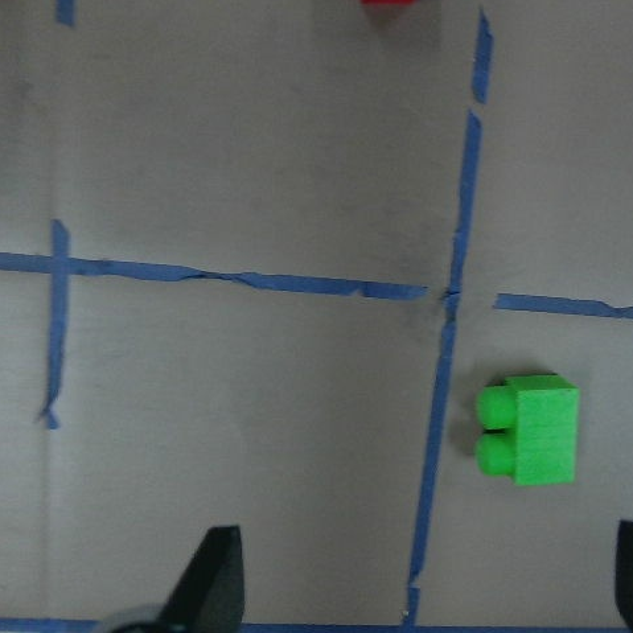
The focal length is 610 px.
<question>Sideways move to line up with the green block at 529,415, please. (Unit: centimeters)</question>
<answer>Right by 7.8 cm.</answer>
<question>Does the TCP fall short of the green block at 529,415 after 14 cm along its heading?</question>
<answer>Yes.</answer>
